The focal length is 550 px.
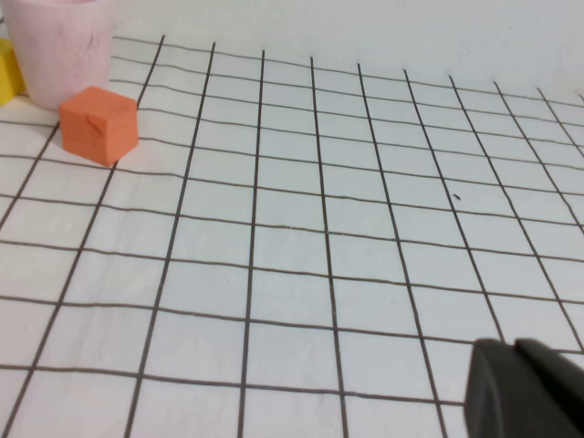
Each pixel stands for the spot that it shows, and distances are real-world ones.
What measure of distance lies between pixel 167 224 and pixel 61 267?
0.069m

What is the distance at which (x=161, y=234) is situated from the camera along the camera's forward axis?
0.341 m

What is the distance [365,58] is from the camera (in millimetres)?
578

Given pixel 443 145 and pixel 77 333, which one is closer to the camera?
pixel 77 333

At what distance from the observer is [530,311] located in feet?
1.164

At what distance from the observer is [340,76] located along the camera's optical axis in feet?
1.806

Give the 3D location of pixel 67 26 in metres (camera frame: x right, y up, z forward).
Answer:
(-0.146, 0.134, 0.374)

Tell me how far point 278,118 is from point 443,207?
159 mm

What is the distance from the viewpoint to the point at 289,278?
13.23 inches

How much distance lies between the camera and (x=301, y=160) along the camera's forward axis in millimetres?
436

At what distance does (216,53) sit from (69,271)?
1.012 ft

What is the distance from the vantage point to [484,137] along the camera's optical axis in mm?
512

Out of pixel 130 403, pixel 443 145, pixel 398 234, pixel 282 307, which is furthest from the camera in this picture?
pixel 443 145

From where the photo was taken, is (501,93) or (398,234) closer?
(398,234)

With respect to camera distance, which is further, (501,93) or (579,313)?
(501,93)

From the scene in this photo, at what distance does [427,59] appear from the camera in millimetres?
584

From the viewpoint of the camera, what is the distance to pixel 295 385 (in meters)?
0.281

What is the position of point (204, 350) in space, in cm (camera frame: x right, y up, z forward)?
(-4.1, -6.5, 28.4)

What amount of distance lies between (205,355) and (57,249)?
0.359 ft

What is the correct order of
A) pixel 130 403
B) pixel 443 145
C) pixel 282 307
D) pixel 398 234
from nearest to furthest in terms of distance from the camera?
pixel 130 403
pixel 282 307
pixel 398 234
pixel 443 145

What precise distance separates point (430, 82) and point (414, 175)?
0.172 m

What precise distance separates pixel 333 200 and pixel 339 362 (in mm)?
142

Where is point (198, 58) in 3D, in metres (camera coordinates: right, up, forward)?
(-0.082, 0.159, 0.527)
